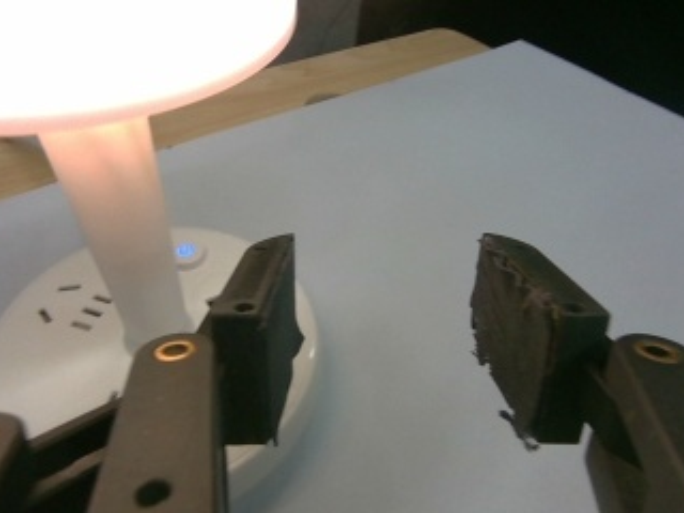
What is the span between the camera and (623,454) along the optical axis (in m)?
0.065

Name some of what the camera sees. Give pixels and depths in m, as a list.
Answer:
- stem (116,236): 0.118 m
- small blue light (187,253): 0.192 m

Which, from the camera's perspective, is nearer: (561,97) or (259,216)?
(259,216)

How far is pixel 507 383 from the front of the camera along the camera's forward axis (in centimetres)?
9.1

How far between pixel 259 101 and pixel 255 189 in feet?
0.449

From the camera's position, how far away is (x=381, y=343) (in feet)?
0.694

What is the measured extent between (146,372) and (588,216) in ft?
0.992

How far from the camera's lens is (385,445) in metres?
0.180

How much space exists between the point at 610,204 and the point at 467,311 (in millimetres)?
157

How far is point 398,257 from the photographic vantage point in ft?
0.821

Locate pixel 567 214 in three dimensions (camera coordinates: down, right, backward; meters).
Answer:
(-0.027, 0.146, -0.298)

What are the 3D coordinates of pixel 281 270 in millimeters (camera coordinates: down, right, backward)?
(3, -12, -90)

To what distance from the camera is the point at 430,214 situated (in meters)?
0.278

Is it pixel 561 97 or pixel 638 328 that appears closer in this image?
pixel 638 328

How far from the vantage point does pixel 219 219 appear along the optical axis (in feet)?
0.826

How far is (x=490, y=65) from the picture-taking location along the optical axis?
445mm

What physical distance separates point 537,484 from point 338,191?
0.182 m
